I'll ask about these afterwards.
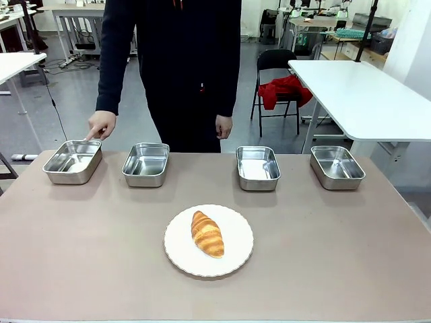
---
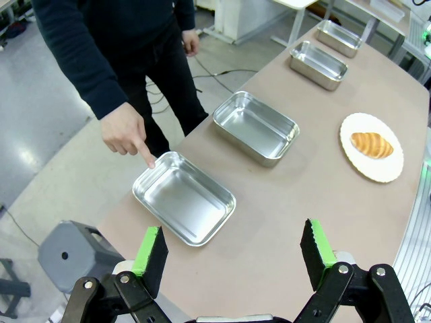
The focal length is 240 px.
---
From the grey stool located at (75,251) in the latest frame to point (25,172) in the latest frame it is 44.3 in.
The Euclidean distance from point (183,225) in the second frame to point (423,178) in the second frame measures 36.5 in.
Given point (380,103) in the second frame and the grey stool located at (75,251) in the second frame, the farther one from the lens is the grey stool located at (75,251) in the second frame.
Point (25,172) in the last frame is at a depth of 58.4 in.
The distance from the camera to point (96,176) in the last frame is 59.6 in.
